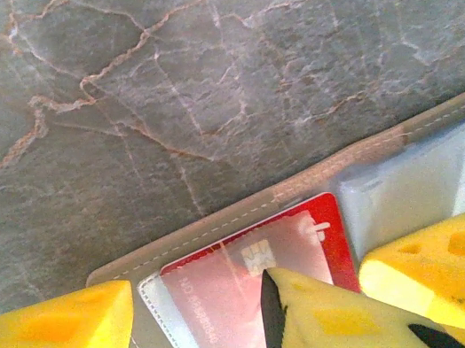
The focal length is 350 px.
Horizontally, the wallet is offset from the gripper to the right.
Viewed through the wrist-mounted camera, the wallet is displaced vertically from the gripper's boresight by 20mm up.
Looking down the gripper's axis, the fingertips are behind the wallet by 26mm.
